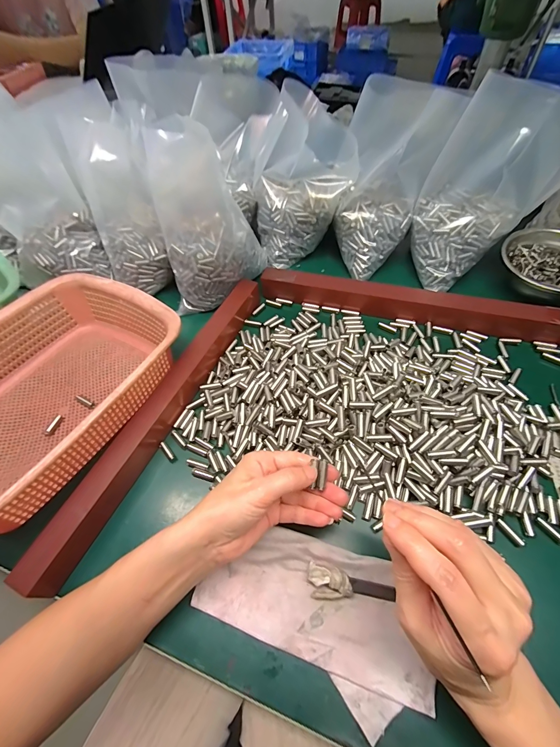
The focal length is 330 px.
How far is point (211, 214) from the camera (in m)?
0.37
